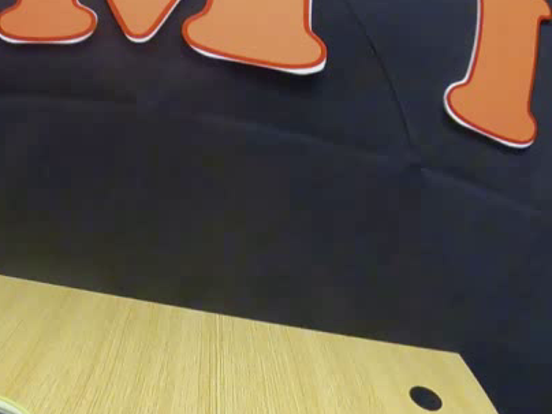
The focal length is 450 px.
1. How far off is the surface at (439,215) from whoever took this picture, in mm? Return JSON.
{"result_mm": 553}
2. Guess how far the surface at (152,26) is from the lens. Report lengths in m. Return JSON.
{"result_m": 0.418}
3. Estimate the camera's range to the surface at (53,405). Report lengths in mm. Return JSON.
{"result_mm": 346}
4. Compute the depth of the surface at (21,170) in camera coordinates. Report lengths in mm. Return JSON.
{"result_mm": 460}
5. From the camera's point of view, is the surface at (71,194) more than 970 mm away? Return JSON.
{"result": false}
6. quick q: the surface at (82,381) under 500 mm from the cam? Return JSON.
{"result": true}
